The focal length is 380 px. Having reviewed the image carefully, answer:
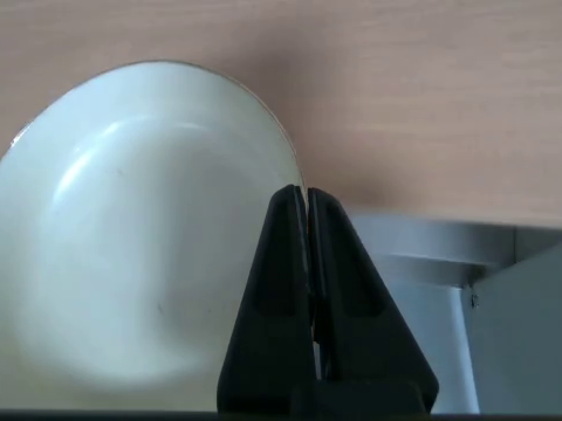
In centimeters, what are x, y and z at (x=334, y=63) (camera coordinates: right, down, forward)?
(3.0, -8.3, 21.7)

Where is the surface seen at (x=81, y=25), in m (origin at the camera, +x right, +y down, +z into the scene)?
(-0.145, -0.135, 0.277)

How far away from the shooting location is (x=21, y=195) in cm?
15.2

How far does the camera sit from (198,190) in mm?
152

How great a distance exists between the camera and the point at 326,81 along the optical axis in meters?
0.214

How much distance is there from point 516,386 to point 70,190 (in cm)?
56.5

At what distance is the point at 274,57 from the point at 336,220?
15.5 centimetres

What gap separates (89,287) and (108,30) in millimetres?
200

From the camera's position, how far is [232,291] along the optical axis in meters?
0.142

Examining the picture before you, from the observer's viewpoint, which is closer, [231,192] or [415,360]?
[415,360]

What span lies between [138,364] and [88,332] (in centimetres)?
2.4

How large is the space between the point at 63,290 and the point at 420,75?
0.198 meters

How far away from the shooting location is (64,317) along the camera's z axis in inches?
5.87

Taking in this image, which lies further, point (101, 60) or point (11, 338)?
point (101, 60)

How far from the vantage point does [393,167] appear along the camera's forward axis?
0.189 meters

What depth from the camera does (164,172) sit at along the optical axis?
0.157 metres

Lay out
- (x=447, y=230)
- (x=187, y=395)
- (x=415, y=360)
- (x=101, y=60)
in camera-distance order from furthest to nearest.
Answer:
(x=447, y=230) > (x=101, y=60) > (x=187, y=395) > (x=415, y=360)

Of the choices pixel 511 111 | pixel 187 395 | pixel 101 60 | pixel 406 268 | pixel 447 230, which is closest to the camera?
pixel 187 395

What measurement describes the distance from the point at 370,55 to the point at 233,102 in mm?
110

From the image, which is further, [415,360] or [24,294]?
[24,294]

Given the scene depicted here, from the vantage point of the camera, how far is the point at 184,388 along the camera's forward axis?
0.137 meters

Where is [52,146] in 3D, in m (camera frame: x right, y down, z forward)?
(-0.093, -0.026, 0.155)

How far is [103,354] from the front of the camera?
144mm
